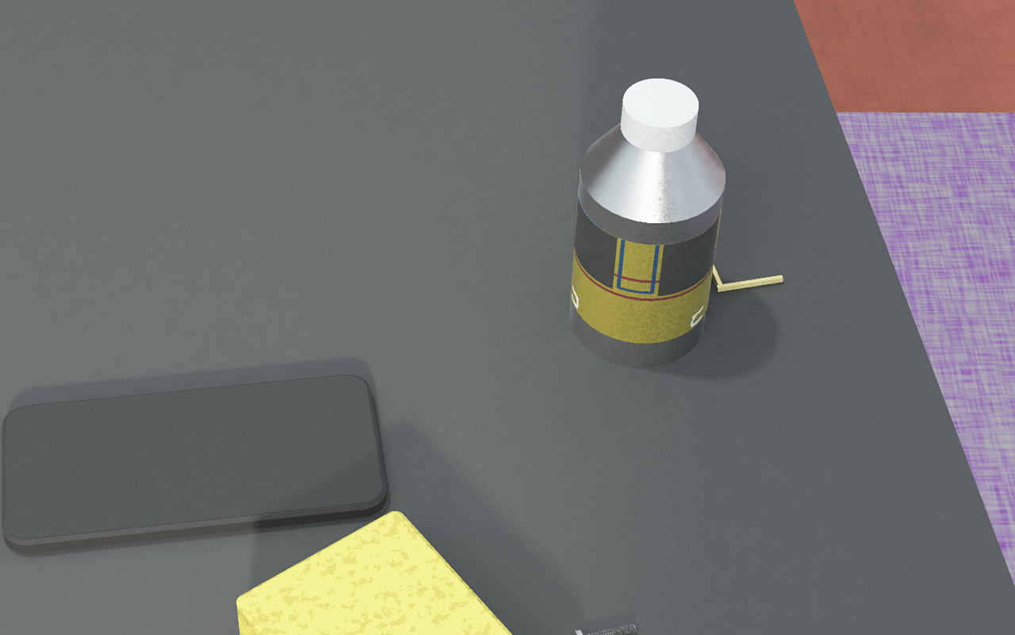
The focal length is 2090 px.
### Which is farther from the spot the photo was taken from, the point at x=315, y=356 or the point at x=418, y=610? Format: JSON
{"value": "point at x=315, y=356"}

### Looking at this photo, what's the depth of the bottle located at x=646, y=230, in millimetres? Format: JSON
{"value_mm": 837}

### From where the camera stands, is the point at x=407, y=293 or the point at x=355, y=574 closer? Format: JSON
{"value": "point at x=355, y=574"}

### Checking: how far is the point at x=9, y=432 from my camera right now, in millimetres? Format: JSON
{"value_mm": 847}

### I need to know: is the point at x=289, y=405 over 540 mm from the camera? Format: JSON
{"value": true}

